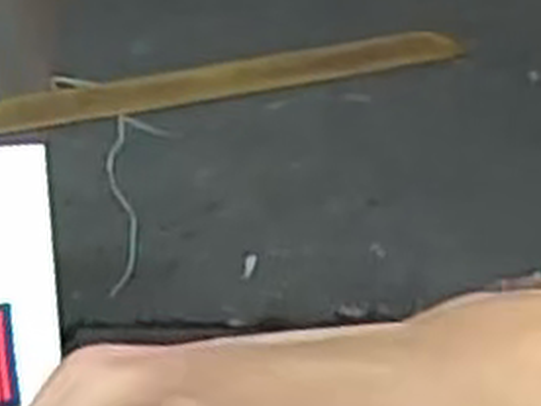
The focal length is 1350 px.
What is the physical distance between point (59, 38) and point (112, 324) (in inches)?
16.37

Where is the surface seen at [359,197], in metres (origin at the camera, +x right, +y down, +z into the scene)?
(0.110, -0.008, 1.705)

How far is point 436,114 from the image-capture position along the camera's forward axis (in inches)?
70.10

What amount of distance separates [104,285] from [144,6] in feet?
1.534

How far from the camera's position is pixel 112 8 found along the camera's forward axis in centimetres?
181.1

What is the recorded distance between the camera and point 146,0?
6.093 ft

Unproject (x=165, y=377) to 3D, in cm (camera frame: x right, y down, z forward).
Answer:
(-1.8, 3.1, 23.6)

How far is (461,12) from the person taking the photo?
6.328ft

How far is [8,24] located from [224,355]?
4.905 ft

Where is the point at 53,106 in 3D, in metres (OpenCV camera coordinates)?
(-0.134, -0.059, 0.824)

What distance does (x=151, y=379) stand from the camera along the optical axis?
9.29 inches

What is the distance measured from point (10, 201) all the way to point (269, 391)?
540 mm

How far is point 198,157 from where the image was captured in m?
1.641

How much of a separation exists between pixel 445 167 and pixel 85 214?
18.78 inches

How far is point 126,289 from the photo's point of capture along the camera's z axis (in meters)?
1.566

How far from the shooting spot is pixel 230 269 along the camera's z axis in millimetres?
1604

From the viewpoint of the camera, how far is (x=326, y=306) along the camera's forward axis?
5.262 ft

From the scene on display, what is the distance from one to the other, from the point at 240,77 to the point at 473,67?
3.455 ft
